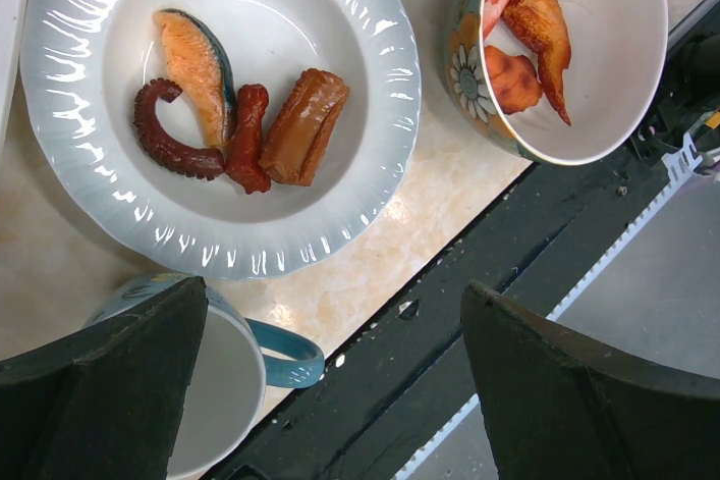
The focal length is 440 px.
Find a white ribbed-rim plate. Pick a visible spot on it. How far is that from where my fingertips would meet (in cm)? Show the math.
Where the fingertips would meet: pixel (329, 292), depth ~ 14.9 cm
White ribbed-rim plate: pixel (218, 232), depth ~ 24.6 cm
Ahead = object depth - fingertip depth = 24.6 - 14.9 = 9.7 cm
Right of the fingertips ~ -6.2 cm
Down from the fingertips ~ -2.1 cm
Distance = sqrt(ahead**2 + right**2 + down**2) = sqrt(9.7**2 + (-6.2)**2 + (-2.1)**2) = 11.7 cm
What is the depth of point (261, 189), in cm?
26.0
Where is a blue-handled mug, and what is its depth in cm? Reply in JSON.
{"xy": [233, 372], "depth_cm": 19.8}
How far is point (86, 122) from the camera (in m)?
0.22
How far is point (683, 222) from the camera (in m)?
0.43
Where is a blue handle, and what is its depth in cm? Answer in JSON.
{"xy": [295, 373], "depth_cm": 21.7}
